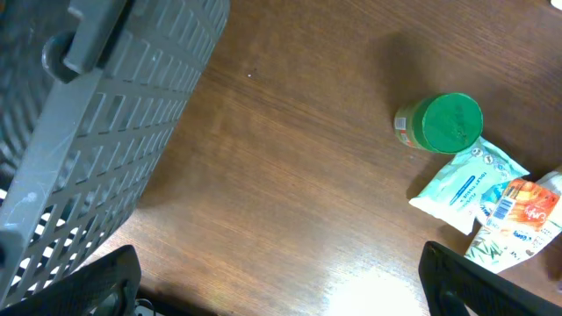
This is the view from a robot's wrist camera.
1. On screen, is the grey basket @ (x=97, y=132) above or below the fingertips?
above
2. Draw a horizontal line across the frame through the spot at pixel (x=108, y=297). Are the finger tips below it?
no
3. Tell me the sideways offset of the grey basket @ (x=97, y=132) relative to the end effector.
0.110 metres to the left
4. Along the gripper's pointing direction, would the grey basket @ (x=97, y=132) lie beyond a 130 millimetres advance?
no
